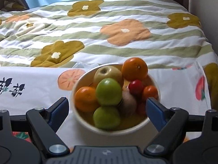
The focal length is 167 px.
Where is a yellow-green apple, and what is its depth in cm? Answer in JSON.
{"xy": [107, 73], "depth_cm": 37.3}
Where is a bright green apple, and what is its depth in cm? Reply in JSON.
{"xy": [108, 91], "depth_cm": 31.6}
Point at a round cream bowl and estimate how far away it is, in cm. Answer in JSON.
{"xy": [155, 83], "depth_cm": 37.5}
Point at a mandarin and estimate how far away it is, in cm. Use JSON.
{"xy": [85, 99], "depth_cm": 34.3}
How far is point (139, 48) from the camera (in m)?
0.835
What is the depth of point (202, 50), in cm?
72.8
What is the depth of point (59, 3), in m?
1.378
